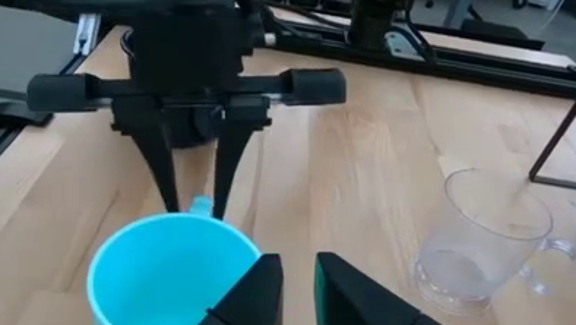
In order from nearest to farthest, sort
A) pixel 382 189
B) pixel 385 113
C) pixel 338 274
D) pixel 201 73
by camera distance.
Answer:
pixel 338 274
pixel 201 73
pixel 382 189
pixel 385 113

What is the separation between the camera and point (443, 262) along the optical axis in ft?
1.13

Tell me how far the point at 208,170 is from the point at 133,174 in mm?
67

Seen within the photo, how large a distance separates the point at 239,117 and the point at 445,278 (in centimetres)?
19.7

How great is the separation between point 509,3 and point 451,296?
4.13m

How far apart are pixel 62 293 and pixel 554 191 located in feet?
1.58

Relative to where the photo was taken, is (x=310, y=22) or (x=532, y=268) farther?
(x=310, y=22)

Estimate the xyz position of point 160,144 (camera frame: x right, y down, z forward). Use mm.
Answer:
(-75, -11, 271)

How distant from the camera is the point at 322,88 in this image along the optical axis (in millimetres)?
275

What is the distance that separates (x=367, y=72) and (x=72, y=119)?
397mm

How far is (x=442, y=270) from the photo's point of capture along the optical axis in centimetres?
34.9

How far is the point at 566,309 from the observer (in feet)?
1.23

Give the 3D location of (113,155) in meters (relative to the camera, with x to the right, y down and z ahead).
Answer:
(-0.161, -0.006, 0.423)

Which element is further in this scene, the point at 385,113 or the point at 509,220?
the point at 385,113

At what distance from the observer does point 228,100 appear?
0.28m

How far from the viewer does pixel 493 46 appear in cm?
81.5

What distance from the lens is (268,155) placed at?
468 mm

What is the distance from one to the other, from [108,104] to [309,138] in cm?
26.7

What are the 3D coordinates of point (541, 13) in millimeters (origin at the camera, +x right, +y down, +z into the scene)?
(1925, -1127, 3827)

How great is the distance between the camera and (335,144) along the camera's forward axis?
0.51m

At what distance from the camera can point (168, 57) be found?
22.3 cm

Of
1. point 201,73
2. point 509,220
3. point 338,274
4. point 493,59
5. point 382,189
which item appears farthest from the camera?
point 493,59

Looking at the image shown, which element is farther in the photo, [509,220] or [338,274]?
[509,220]
